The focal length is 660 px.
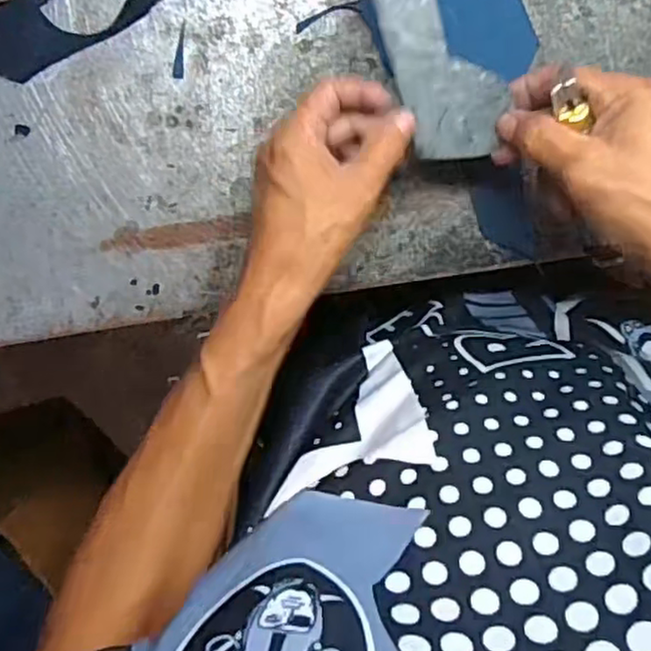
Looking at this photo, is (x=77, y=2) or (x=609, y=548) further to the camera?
(x=77, y=2)

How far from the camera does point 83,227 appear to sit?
16.96 inches

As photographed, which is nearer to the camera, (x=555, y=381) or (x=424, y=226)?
(x=555, y=381)

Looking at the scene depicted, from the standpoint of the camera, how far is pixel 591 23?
15.51 inches

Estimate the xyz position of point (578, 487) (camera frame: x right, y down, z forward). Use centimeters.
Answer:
(10.3, 6.4, 28.1)

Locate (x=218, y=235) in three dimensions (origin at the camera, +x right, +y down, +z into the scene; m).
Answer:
(-0.069, -0.059, 0.426)

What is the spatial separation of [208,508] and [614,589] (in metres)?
0.199

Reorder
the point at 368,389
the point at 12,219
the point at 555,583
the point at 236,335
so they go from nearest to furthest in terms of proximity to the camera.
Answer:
the point at 555,583, the point at 236,335, the point at 368,389, the point at 12,219

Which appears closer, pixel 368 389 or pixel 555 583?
pixel 555 583

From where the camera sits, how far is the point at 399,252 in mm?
432

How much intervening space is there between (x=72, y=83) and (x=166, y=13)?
0.075 metres

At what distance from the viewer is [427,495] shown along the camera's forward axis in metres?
0.293

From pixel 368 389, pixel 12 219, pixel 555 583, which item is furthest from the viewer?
pixel 12 219

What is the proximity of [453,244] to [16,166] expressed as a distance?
0.939 ft

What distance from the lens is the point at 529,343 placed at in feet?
1.237

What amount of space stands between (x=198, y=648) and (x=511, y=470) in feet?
0.465

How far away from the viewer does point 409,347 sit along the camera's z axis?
0.402 meters

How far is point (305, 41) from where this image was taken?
1.315ft

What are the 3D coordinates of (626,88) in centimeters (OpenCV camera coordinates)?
(14.6, -11.5, 31.0)

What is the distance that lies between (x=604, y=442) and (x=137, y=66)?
1.111ft

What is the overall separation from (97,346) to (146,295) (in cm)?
113.9

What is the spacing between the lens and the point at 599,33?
0.395 meters

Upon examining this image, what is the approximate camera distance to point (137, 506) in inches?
13.38
